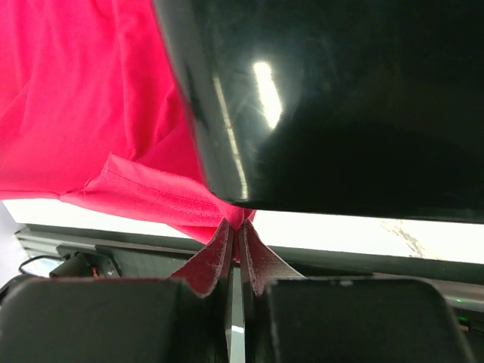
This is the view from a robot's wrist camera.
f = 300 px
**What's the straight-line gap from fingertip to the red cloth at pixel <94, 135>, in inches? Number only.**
10.7

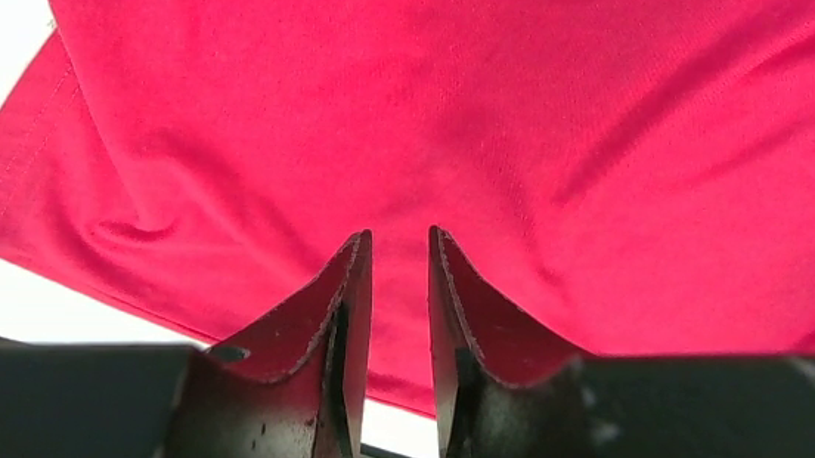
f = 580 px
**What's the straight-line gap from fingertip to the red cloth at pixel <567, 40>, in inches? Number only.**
5.3

